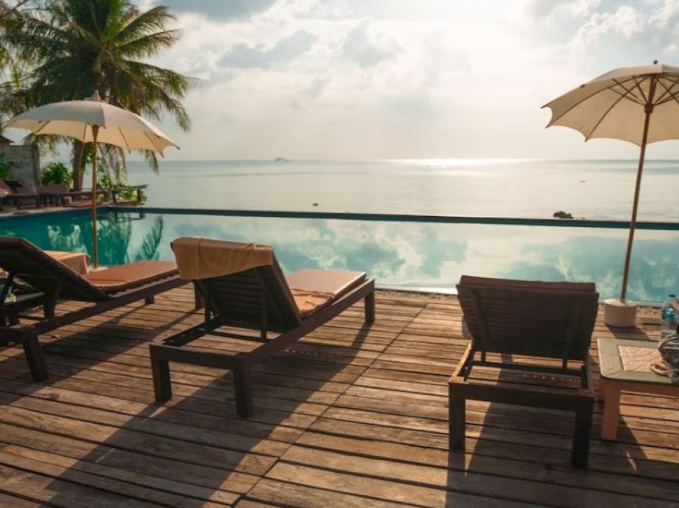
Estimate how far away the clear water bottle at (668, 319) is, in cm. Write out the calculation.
Edges: (669, 295), (669, 336)
Physical size ≈ 33.6 cm
Size in the image = 336 − 295 = 41 px
Focal length ≈ 550 px
Depth = focal length × physical size / size in the image = 550 × 33.6 / 41 = 450.7 cm
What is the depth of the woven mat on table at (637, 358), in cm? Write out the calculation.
Edges: (619, 357), (661, 360)
Physical size ≈ 21.7 cm
Size in the image = √((661 − 619)² + (360 − 357)²) = 42 px
Depth = focal length × physical size / size in the image = 550 × 21.7 / 42 = 284.2 cm
